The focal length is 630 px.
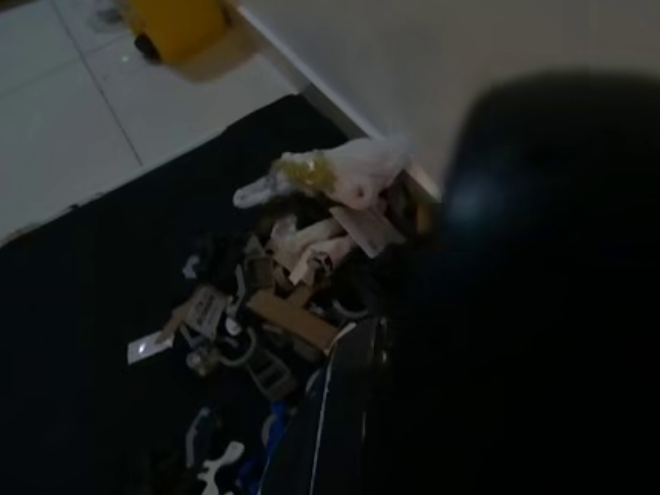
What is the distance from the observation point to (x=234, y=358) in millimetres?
984

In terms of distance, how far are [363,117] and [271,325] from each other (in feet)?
1.349

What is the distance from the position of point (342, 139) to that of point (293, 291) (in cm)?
38.3

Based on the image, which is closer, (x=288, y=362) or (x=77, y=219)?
(x=288, y=362)

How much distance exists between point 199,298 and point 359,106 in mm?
429

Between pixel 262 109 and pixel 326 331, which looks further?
pixel 262 109

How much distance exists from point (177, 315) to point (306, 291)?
214 millimetres

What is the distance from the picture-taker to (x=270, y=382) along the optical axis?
0.938 metres

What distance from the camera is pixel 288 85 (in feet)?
4.695

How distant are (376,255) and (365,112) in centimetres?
29.7

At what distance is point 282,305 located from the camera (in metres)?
0.971

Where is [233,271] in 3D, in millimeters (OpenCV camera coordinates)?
(-156, 38, 1049)

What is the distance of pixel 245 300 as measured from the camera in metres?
1.003

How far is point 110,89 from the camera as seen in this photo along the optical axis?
1586 millimetres

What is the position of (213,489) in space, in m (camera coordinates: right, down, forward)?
(-0.149, 0.313, 0.845)

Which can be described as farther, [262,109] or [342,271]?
[262,109]

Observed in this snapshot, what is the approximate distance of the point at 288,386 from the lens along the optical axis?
92.3 cm

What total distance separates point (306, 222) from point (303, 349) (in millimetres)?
204

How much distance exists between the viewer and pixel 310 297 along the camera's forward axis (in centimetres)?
99.1

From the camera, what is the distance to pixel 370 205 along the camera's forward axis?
39.19 inches

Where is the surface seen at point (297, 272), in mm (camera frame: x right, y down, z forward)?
(-47, 38, 971)
